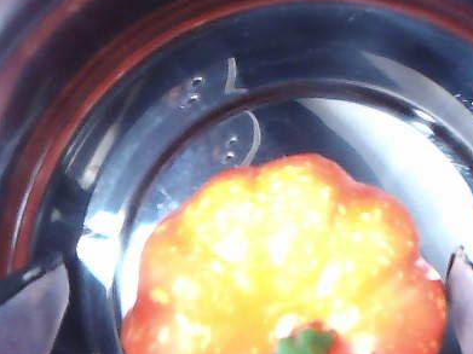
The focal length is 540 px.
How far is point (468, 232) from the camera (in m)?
0.187
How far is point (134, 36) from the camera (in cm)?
15.0
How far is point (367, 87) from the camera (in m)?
0.184
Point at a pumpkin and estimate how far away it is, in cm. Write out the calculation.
Pixel: (286, 297)
Edge pixels: (134, 303), (445, 303)
Size in pixels = 445 - 134 = 311 px
Physical size: about 6.9 cm
Distance = focal length * physical size / size in pixels = 540 * 6.9 / 311 = 12.0 cm
